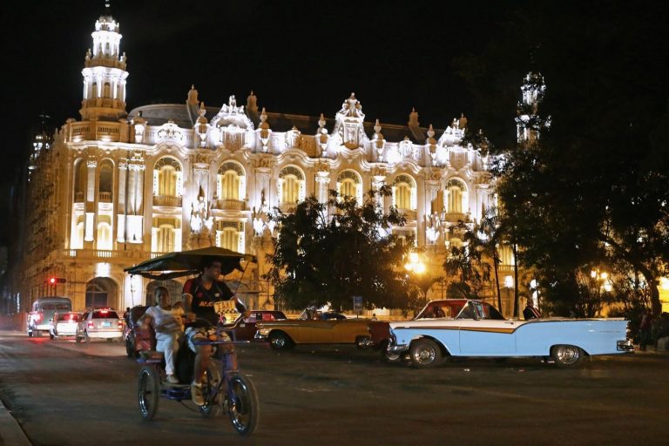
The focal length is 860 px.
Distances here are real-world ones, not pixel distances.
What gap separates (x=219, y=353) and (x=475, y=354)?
1072cm

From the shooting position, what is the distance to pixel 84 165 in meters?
58.4

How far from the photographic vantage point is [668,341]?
96.3 feet

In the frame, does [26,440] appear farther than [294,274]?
No

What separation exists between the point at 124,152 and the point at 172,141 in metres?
3.43

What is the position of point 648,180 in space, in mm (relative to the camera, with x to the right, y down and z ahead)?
(5735, -772, 15727)

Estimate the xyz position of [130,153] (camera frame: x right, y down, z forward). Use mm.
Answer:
(-13987, -4742, 58969)

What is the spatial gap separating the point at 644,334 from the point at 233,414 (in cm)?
2385

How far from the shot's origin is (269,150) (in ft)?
206

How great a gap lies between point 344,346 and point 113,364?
1282 centimetres

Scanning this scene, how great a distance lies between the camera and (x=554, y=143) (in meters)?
17.7

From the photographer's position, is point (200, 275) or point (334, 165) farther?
point (334, 165)

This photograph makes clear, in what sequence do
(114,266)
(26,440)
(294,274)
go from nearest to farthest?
1. (26,440)
2. (294,274)
3. (114,266)

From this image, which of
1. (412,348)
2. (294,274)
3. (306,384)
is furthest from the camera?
(294,274)

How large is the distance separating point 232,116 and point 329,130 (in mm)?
8716

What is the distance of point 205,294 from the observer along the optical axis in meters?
11.4

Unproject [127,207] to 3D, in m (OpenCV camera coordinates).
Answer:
(-14.08, -1.04, 58.62)

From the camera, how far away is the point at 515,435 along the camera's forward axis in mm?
9789

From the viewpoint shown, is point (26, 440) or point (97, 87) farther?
point (97, 87)

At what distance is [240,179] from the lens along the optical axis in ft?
204

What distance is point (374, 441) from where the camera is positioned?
373 inches

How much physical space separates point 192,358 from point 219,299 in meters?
0.97

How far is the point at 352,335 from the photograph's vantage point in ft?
92.1
